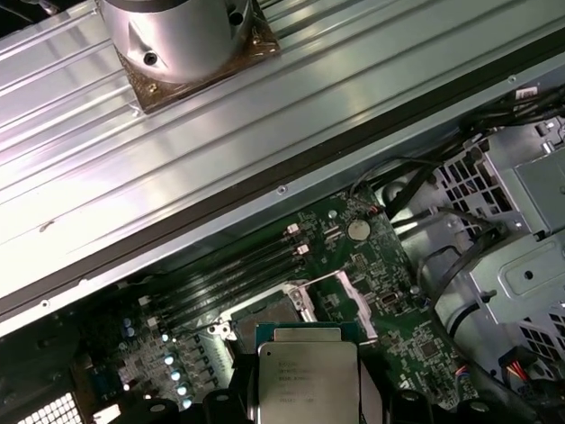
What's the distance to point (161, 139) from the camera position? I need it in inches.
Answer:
Around 14.8 in
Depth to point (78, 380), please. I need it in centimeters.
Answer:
Around 29.6 cm
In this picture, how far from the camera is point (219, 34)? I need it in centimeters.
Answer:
Around 33.6 cm
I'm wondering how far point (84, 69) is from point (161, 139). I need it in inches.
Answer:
Around 4.8 in
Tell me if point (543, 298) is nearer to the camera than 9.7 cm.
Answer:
No
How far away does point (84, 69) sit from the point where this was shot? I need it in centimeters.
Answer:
Around 39.0 cm
